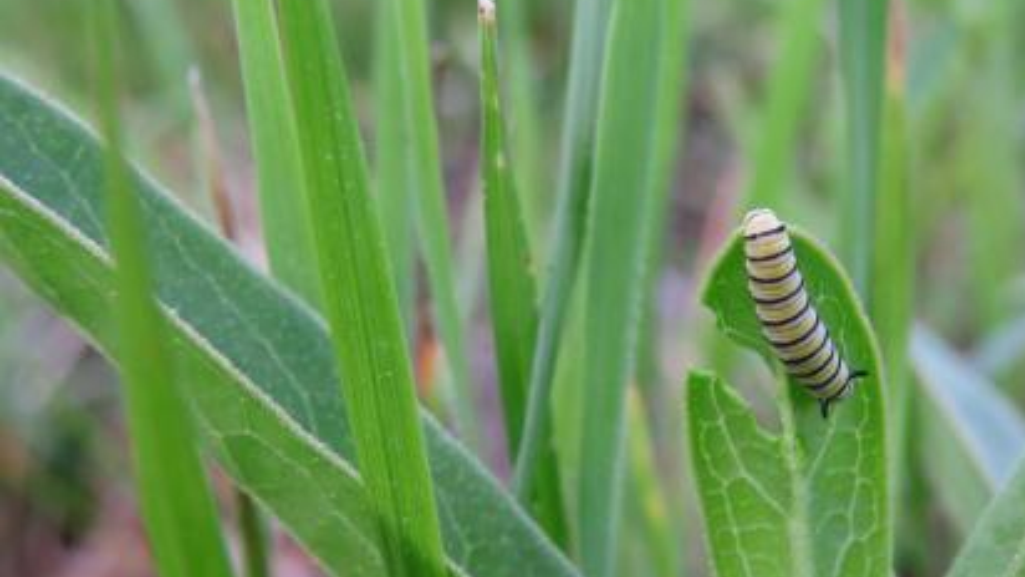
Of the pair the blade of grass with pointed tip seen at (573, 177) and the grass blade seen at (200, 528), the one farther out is the blade of grass with pointed tip.
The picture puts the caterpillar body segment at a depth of 0.260 m.
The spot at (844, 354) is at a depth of 0.270 m.
